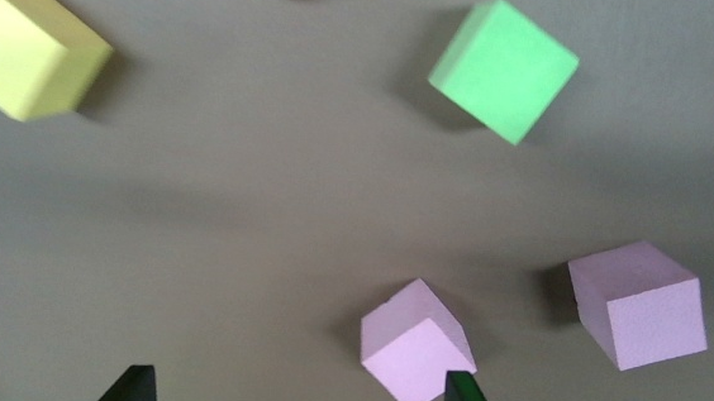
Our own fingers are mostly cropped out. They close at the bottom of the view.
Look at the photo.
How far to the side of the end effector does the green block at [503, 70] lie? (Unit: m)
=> Right 0.109 m.
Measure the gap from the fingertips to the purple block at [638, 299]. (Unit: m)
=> Around 0.271 m.
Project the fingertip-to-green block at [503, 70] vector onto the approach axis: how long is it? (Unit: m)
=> Around 0.131 m.
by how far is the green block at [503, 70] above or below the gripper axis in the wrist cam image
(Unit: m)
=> Up 0.132 m.
